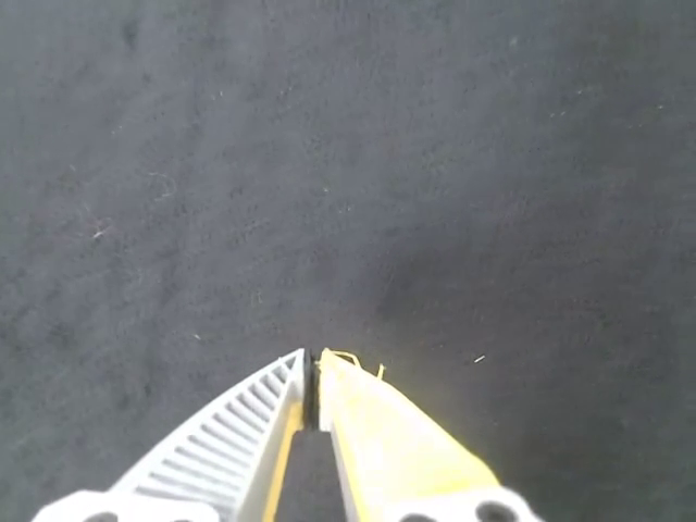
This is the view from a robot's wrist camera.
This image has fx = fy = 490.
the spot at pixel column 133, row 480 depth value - 0.08 m
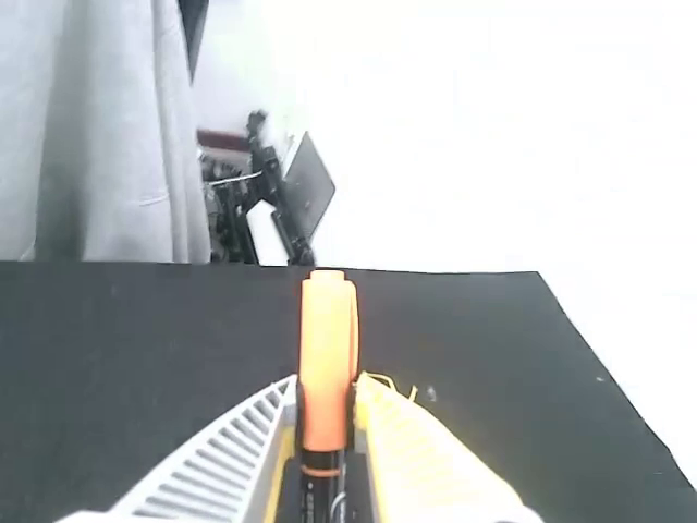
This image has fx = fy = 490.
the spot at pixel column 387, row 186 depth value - 1.12 m
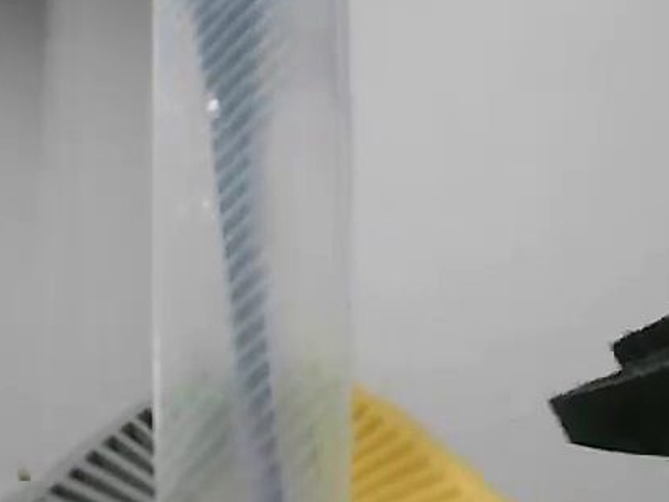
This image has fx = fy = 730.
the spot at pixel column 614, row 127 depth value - 0.74 m
